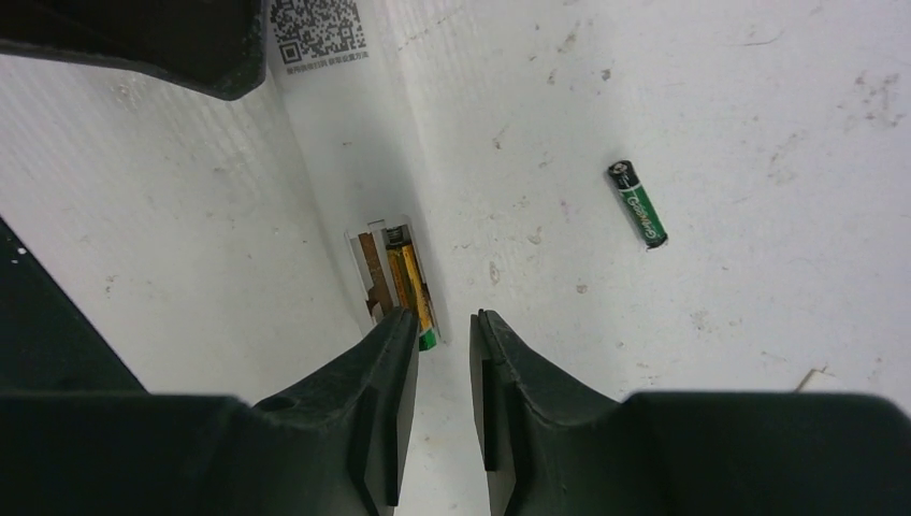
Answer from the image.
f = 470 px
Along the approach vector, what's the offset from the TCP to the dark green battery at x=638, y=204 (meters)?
0.062 m
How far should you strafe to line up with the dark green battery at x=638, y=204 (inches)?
right: 3.2 in
